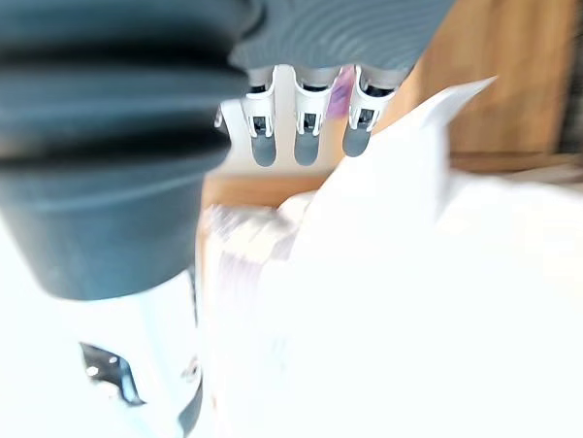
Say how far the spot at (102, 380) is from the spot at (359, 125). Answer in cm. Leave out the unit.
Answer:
15.6
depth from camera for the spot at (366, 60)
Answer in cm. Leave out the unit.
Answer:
7.9
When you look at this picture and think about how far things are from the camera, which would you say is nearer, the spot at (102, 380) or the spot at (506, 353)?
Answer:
spot at (102, 380)
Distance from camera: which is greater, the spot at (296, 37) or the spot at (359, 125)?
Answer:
spot at (359, 125)
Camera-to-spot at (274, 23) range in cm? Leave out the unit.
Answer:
6.2
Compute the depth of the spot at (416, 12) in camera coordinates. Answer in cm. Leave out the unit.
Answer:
6.5
